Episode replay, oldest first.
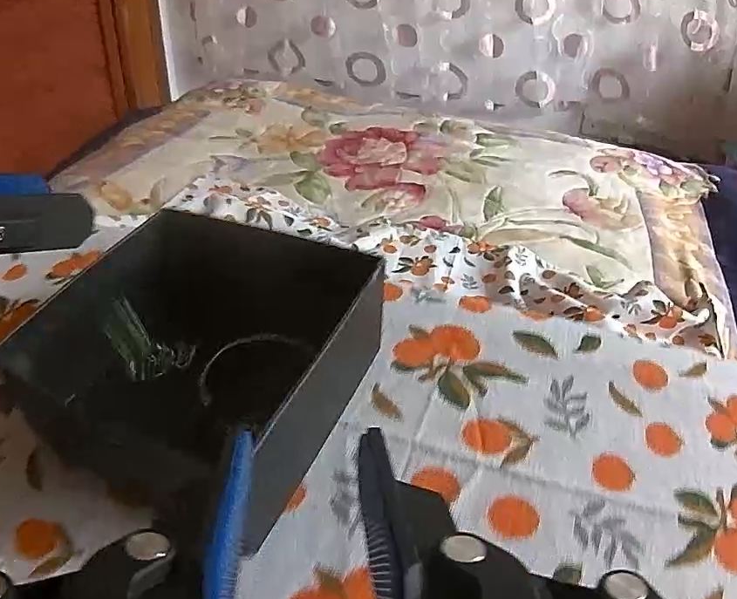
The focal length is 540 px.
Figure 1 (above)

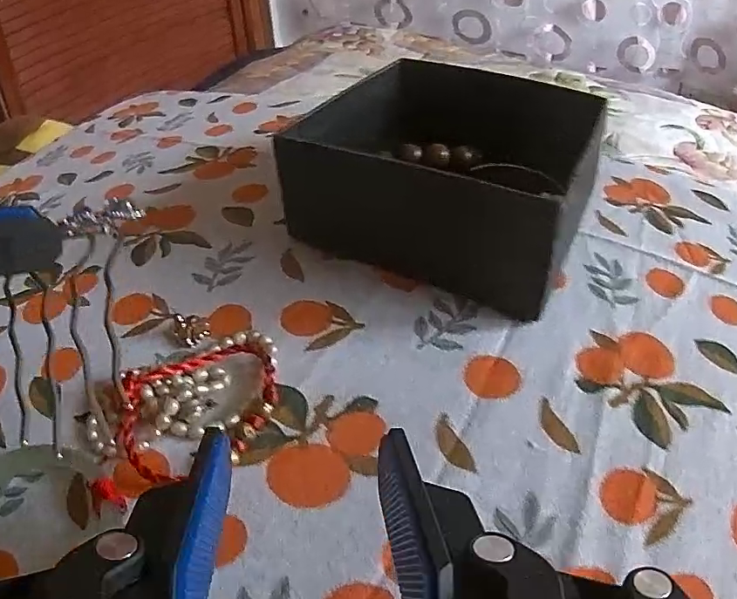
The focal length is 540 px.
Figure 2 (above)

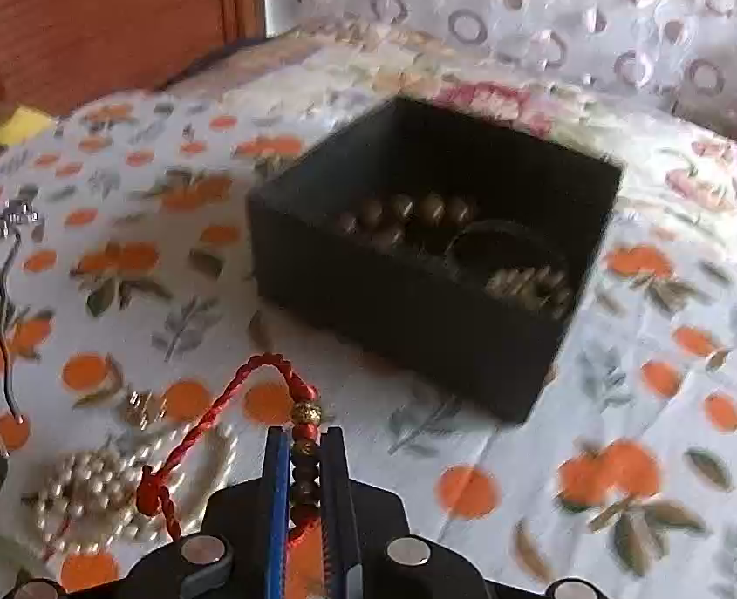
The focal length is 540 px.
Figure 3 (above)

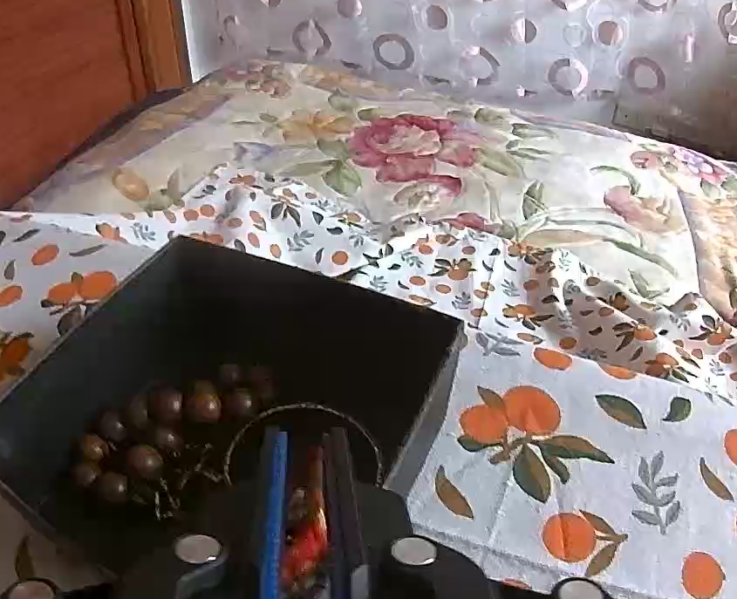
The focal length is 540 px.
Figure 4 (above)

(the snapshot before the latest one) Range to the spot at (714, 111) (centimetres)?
162.8

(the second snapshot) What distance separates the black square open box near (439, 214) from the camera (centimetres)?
20.4

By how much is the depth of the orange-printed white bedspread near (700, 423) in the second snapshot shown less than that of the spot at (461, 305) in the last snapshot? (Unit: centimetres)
49.4

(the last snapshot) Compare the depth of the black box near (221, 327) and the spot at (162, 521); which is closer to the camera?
spot at (162, 521)

